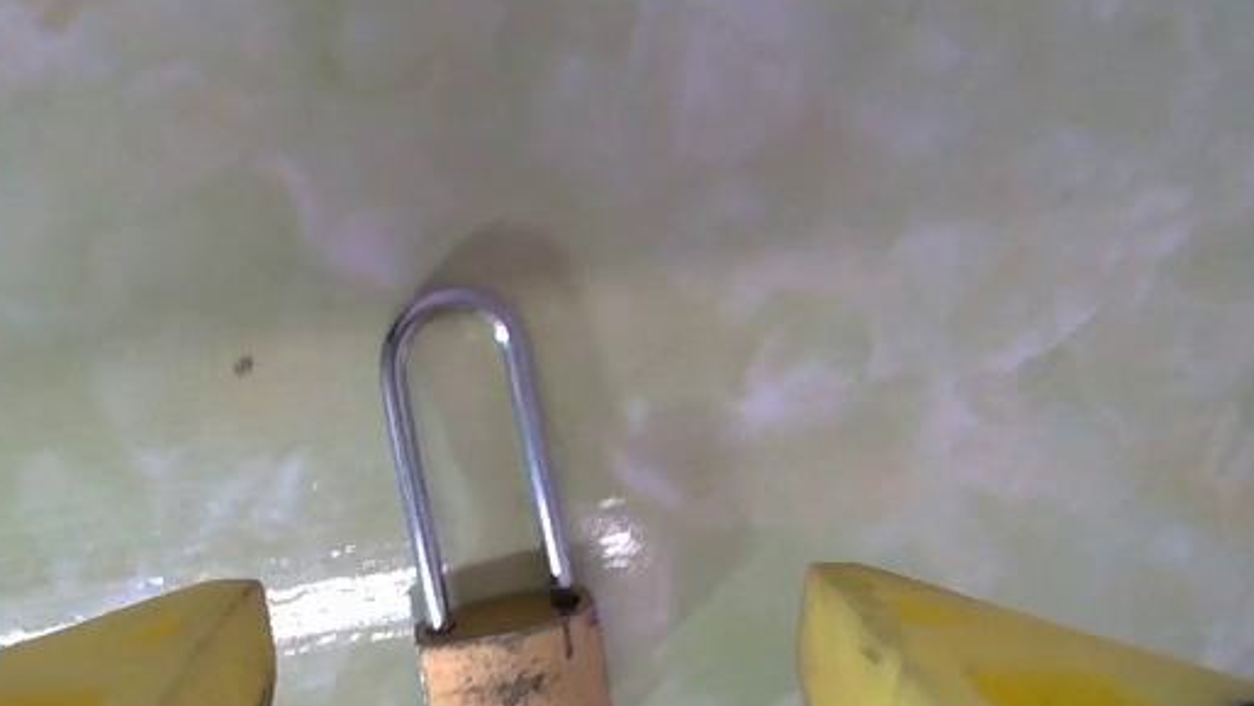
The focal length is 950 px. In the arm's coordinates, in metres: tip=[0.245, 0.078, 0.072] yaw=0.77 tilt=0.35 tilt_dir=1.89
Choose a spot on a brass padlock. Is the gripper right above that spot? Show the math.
Brass padlock: pixel (512, 690)
Spot straight below the gripper: (469, 424)
Error right in the image ≈ 0.004 m
Error up in the image ≈ -0.040 m
Image right, in the arm's axes = (cos(yaw), sin(yaw)) = (cos(0.77), sin(0.77)) = (0.718, 0.696)
Image up, in the arm's axes = (-sin(yaw), cos(yaw)) = (-0.696, 0.718)
Move = error right * image right + error up * image up = 0.004 * (0.718, 0.696) + (-0.040) * (-0.696, 0.718) = (0.031, -0.026) m
New position = tip + move = (0.245, 0.078) + (0.031, -0.026) = (0.276, 0.052) m
Distance to move = sqrt(0.031^2 + (-0.026)^2) = 0.040 m
Lined up (within 0.02 m)? 0.040 >= 0.02, so no
